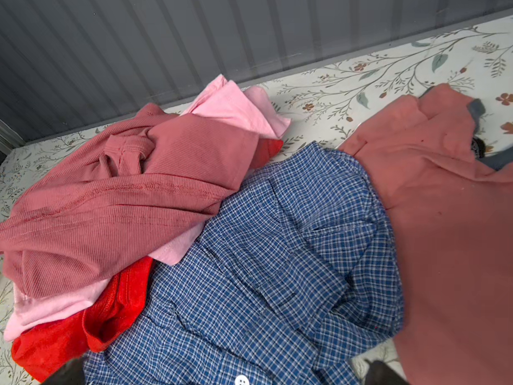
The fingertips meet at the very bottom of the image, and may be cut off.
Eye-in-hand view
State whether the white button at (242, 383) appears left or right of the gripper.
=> Right
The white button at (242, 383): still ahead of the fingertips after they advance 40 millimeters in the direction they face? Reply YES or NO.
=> YES
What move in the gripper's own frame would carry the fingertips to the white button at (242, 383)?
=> Right by 16 millimeters, down by 135 millimeters, forward by 88 millimeters
